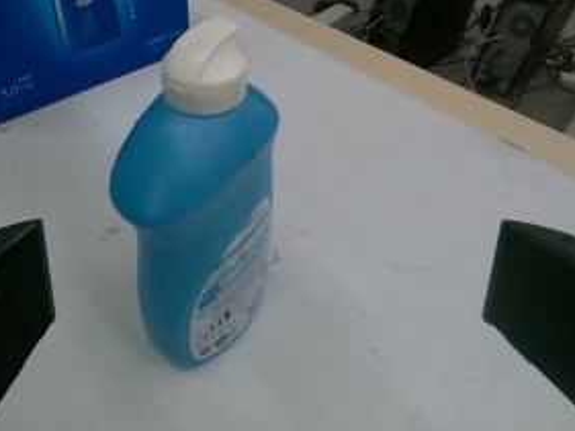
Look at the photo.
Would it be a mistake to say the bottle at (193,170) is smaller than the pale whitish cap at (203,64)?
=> yes
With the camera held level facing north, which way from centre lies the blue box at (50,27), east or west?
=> west
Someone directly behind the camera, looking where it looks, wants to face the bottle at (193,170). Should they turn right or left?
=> left
